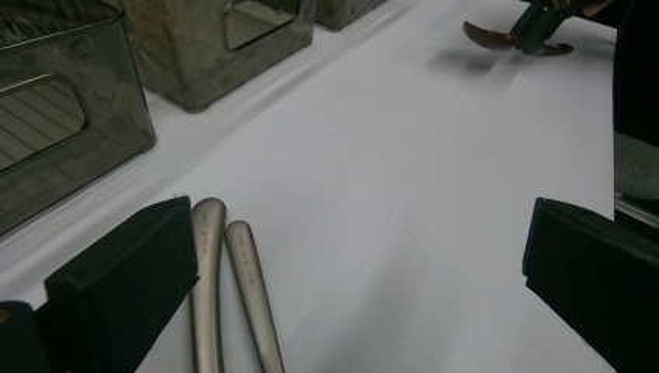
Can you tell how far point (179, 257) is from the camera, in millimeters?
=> 78 millimeters.
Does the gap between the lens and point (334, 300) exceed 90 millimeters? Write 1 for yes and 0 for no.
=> 1
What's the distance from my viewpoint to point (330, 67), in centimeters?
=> 29.9 centimeters.
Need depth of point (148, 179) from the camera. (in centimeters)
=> 19.3 centimeters.
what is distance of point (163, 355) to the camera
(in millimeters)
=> 135 millimeters.
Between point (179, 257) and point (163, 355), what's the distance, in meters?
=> 0.083 meters.
